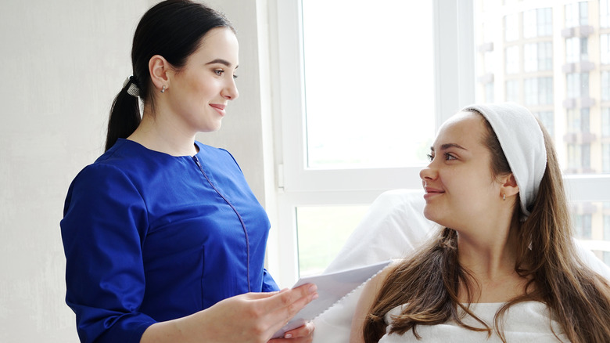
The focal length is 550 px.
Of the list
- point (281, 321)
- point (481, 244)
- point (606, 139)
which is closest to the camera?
point (281, 321)

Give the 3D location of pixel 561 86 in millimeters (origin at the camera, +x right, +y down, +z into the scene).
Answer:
(1047, -347, 2254)

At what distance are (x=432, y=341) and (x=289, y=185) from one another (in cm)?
128

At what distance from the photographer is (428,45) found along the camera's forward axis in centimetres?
240

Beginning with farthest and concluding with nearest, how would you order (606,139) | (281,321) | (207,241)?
(606,139), (207,241), (281,321)

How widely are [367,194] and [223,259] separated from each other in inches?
48.0

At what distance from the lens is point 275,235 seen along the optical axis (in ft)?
8.24

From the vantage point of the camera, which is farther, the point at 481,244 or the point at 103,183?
the point at 481,244

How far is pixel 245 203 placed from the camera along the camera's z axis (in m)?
1.49

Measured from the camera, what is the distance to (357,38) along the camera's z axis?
247 cm

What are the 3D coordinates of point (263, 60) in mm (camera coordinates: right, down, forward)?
(-181, -479, 2387)

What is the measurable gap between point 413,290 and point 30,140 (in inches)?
49.8

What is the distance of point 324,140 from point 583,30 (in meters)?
1.16

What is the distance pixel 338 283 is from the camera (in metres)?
1.15

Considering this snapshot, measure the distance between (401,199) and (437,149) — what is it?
0.41m

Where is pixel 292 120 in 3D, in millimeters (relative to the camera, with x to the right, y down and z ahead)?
(-55, -227, 2484)

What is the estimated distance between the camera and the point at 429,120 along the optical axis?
2.43 meters

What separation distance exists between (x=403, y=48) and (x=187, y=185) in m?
1.42

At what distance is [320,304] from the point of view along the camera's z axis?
1.18 m

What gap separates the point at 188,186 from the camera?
1350mm

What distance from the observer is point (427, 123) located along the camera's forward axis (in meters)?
2.44

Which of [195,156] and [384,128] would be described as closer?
[195,156]

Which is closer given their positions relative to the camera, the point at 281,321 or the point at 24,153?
the point at 281,321
